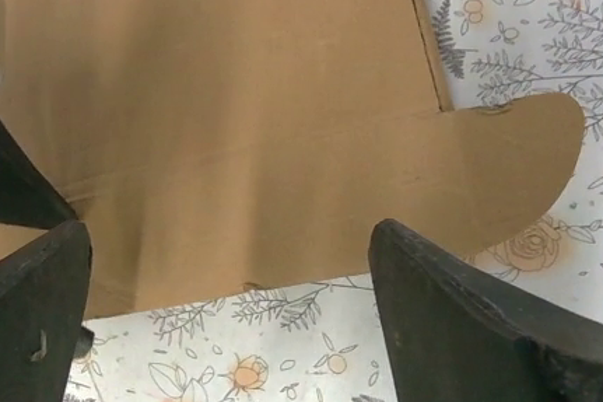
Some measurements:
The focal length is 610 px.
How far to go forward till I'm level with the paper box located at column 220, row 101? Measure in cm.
About 13.3 centimetres

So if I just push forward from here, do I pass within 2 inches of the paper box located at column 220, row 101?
No

